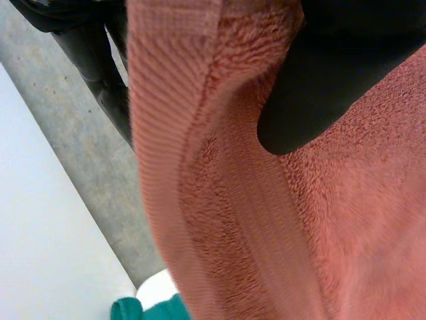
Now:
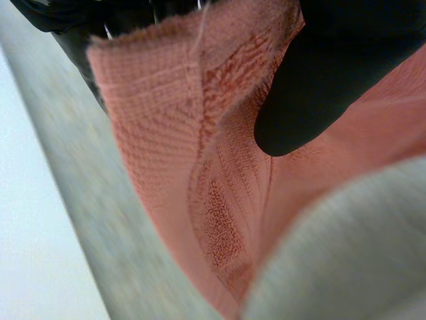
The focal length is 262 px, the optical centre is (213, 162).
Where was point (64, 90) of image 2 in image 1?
[31, 33]
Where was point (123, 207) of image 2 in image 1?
[97, 142]
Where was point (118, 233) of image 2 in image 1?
[94, 161]
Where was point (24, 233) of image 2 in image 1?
[24, 162]
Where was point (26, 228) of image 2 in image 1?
[25, 159]
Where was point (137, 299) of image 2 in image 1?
[113, 206]
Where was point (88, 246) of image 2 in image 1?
[71, 170]
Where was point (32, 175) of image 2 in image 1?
[17, 114]
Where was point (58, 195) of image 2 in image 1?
[40, 130]
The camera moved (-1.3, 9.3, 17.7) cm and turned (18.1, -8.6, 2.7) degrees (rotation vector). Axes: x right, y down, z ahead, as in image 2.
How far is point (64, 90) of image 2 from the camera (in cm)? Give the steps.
Match in image 1: (31, 33)
Lens distortion: small
Without the rotation = (31, 33) rotated by (-18.1, 8.6, -2.7) degrees = (94, 137)
Parallax in y = 137 − 90 = 47 px
Pixels from centre = 137 − 162 = -25 px
Depth = (focal length × move down − pixels from centre × move ahead) ÷ parallax = (262 × 9.3 − (-25) × 17.7) ÷ 47 = (2436.6 − (-442.5)) ÷ 47 = 2879.1 ÷ 47 = 61.3 cm
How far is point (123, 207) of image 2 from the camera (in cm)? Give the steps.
Match in image 1: (97, 142)
Lens distortion: small
Without the rotation = (97, 142) rotated by (-18.1, 8.6, -2.7) degrees = (140, 230)
Parallax in y = 230 − 207 = 23 px
Pixels from centre = 230 − 162 = 68 px
Depth = (focal length × move down − pixels from centre × move ahead) ÷ parallax = (262 × 9.3 − 68 × 17.7) ÷ 23 = (2436.6 − 1203.6) ÷ 23 = 1233 ÷ 23 = 53.6 cm
